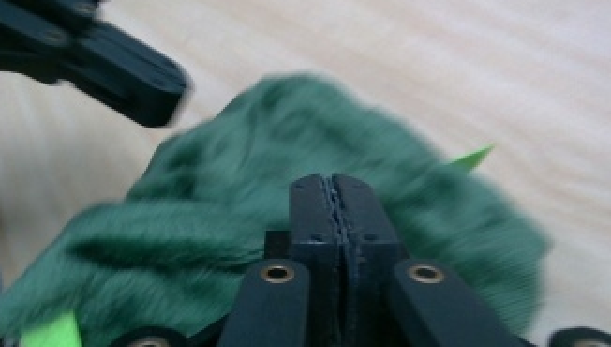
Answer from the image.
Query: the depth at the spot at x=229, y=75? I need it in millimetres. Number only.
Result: 303
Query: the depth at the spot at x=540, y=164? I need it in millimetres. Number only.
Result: 202
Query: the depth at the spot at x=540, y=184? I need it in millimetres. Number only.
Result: 195
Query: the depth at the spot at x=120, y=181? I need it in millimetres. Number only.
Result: 264
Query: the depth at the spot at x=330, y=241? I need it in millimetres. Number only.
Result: 77
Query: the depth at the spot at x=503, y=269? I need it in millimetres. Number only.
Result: 120
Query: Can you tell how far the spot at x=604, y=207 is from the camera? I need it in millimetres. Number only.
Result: 182
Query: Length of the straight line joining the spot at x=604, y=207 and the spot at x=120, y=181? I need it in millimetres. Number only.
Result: 266
